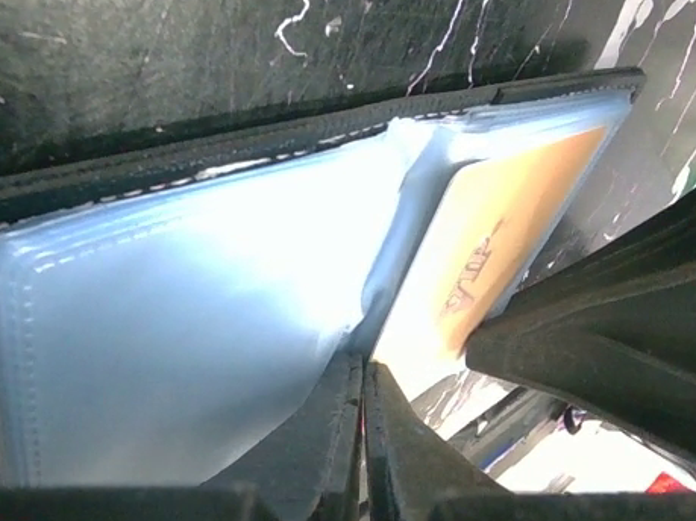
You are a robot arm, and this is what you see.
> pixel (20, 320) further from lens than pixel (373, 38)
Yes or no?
no
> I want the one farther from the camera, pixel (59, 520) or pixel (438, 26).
Looks like pixel (438, 26).
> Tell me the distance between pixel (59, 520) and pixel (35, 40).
~4.8 centimeters
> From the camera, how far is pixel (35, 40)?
6.3 centimeters or so.
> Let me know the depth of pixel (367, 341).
Approximately 14.0 centimeters.
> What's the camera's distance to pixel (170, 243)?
It's roughly 8.3 centimeters from the lens.
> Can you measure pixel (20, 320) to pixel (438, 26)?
Roughly 7.3 centimeters.
